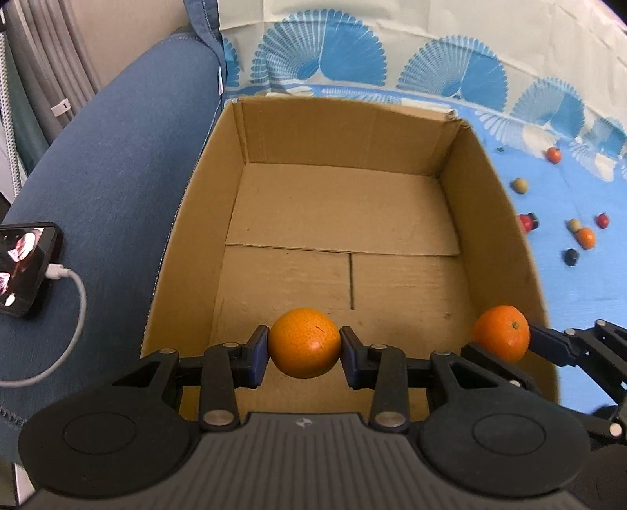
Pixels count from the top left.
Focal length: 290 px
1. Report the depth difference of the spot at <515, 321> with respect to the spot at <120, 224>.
-8.2 cm.
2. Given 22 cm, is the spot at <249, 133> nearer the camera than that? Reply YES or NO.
NO.
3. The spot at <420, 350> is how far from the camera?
25.2 cm.
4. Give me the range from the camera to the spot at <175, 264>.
19.5 cm.
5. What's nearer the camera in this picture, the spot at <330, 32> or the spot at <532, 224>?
The spot at <532, 224>.
